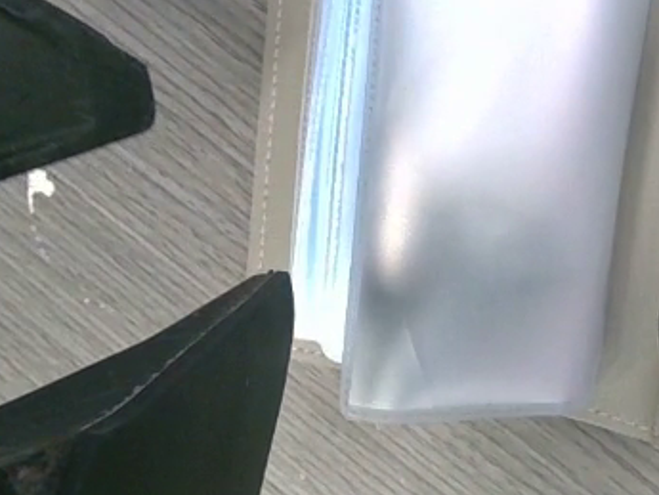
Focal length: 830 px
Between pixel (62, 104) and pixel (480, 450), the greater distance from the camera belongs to pixel (480, 450).
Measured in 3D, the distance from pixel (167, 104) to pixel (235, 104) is 1.9 cm.
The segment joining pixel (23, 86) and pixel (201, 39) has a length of 7.4 cm.
